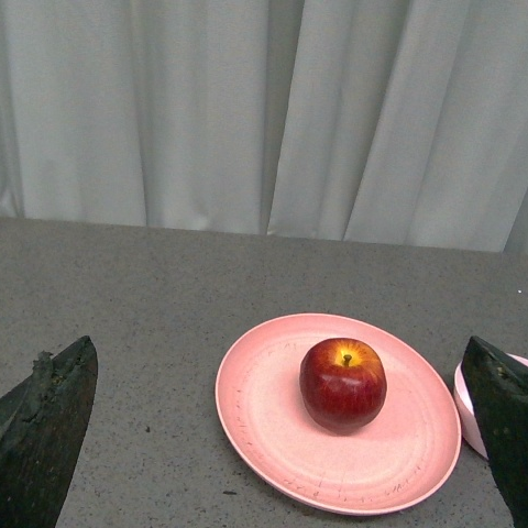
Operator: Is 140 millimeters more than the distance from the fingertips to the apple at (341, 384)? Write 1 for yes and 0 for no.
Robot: 0
